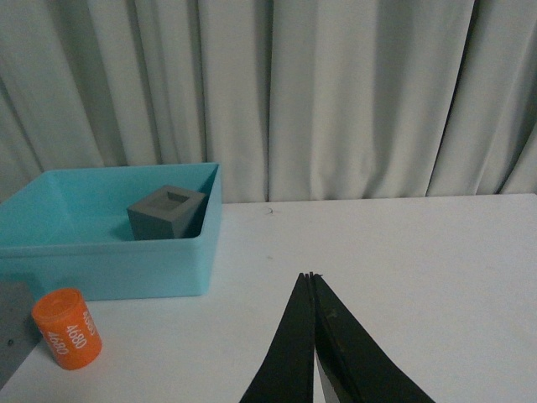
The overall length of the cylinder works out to 0.092 m.
